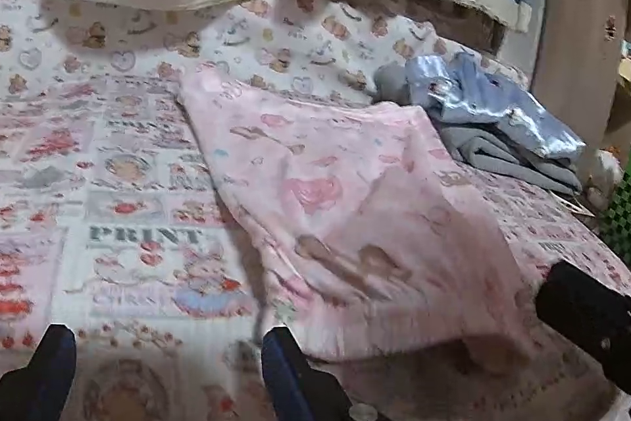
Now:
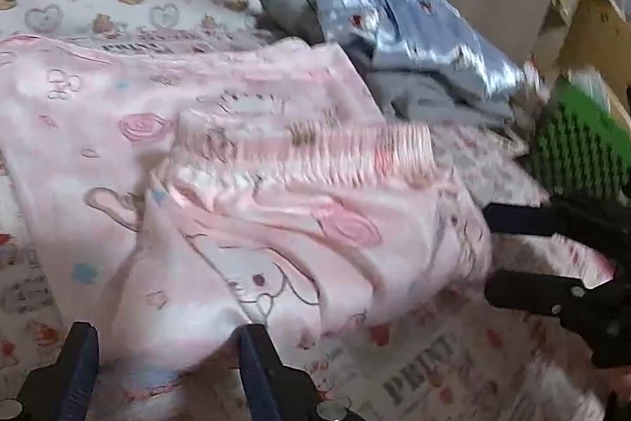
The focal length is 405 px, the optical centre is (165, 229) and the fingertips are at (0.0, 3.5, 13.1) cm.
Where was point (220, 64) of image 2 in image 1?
[333, 109]
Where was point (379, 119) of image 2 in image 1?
[447, 163]
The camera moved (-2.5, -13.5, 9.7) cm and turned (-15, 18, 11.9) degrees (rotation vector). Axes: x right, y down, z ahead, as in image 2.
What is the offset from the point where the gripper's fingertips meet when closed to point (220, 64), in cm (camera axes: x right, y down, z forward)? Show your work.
Same point in image 1: (333, 109)
Lens distortion: too large to triangulate
Estimated depth ≈ 29.9 cm
Right of the camera ≈ 4.4 cm
Down from the camera ≈ -12.9 cm
From the fingertips = (right, down, depth) - fingertips = (4.4, -12.9, 29.9) - (0.0, 3.5, 13.1) = (4.4, -16.4, 16.8) cm
Is that point where the fingertips would close? no
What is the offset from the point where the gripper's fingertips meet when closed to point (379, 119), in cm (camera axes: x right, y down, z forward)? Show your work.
Same point in image 1: (447, 163)
Lens distortion: too large to triangulate
Estimated depth ≈ 26.9 cm
Right of the camera ≈ 16.3 cm
Down from the camera ≈ -8.3 cm
From the fingertips = (right, down, depth) - fingertips = (16.3, -8.3, 26.9) - (0.0, 3.5, 13.1) = (16.3, -11.8, 13.8) cm
Is that point where the fingertips would close? no
